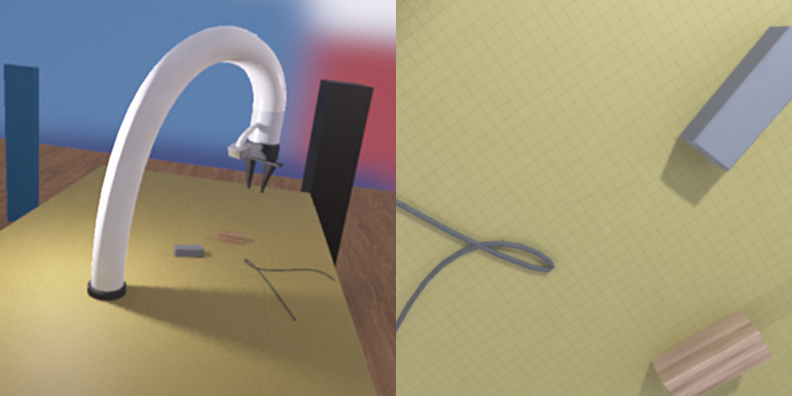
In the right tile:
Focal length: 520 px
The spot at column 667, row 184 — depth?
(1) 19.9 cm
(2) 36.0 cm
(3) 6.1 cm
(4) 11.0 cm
(2)
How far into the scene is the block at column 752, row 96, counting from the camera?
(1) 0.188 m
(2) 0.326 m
(2)
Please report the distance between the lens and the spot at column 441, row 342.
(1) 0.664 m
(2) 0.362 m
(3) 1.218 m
(2)
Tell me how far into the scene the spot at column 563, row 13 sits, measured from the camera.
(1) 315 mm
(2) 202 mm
(1)
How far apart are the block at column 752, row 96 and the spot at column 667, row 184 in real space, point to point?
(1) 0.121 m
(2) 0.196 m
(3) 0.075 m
(3)
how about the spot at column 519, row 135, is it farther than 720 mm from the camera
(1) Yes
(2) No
(2)
